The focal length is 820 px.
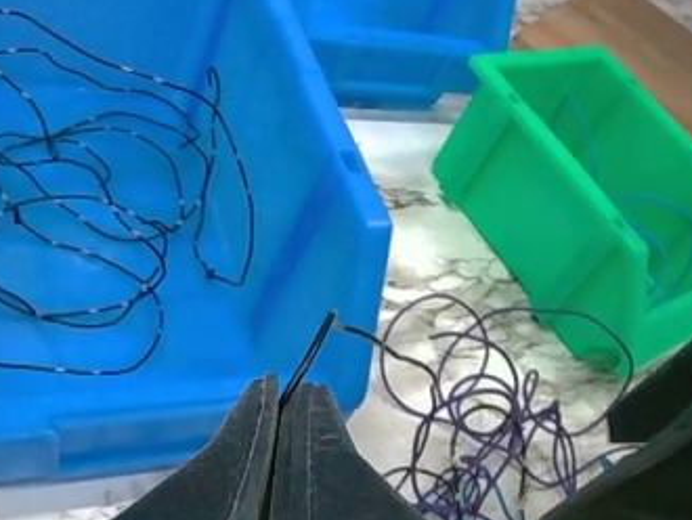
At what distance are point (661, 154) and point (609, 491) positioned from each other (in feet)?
0.930

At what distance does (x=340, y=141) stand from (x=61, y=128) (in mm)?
171

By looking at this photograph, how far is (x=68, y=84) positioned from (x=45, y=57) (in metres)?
0.020

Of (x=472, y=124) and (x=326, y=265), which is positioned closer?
(x=326, y=265)

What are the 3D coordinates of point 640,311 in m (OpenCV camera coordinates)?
(0.144, 0.025, 0.403)

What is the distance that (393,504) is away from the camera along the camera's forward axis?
0.286 ft

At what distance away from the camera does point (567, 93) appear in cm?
51.6

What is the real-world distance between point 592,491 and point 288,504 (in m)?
0.211

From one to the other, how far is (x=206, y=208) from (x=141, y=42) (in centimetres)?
9.3

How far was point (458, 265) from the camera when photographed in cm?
45.8

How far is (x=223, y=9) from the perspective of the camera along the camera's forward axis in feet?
1.300

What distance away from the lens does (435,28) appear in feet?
1.823

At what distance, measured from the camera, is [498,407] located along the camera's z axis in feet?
1.313

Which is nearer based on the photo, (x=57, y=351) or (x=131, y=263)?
(x=57, y=351)

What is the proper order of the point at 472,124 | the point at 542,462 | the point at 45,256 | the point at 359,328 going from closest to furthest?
the point at 359,328, the point at 45,256, the point at 542,462, the point at 472,124

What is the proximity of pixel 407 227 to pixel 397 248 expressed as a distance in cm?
2.1

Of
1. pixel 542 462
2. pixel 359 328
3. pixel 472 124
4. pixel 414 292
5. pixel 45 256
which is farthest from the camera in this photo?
pixel 472 124

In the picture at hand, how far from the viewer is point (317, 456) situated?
102 mm

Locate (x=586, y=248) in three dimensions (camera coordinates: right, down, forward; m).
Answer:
(0.121, -0.005, 0.417)

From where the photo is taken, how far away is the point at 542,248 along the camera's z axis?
0.444m

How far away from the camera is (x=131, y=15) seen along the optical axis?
0.405m

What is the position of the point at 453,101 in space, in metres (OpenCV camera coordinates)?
(0.073, -0.107, 0.563)

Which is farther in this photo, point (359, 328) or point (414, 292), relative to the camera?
point (414, 292)
